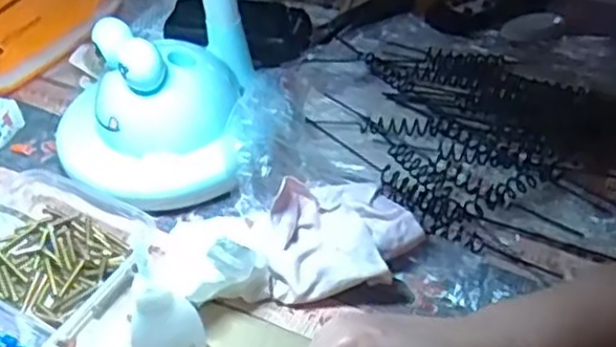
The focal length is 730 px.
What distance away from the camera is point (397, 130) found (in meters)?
0.490

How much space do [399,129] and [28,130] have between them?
270 mm

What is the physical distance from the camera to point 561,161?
0.466 meters

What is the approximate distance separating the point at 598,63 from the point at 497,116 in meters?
0.105

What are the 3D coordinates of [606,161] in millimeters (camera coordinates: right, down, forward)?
(192, -7, 465)

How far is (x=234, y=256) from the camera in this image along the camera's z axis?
0.372m

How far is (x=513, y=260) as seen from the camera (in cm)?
40.8

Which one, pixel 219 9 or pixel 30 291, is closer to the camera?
pixel 30 291

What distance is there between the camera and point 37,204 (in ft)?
1.541

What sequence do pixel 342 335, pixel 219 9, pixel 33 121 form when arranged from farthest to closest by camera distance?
pixel 33 121, pixel 219 9, pixel 342 335

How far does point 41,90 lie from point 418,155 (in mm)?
308

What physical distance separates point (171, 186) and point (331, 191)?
0.334ft

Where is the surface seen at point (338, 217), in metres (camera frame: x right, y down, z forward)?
(0.018, 0.025, 0.415)

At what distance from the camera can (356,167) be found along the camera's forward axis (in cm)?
46.9

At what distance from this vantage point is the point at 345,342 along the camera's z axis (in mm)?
278

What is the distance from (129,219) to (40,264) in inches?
2.34

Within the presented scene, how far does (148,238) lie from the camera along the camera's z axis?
44.3cm

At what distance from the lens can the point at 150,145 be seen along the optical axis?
0.456 m

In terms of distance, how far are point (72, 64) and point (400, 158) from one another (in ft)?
0.897

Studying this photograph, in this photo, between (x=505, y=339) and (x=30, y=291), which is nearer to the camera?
(x=505, y=339)

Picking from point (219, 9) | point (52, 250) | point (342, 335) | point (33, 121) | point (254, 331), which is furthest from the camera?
point (33, 121)

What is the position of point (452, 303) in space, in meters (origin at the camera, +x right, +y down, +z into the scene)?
(0.078, 0.071, 0.392)
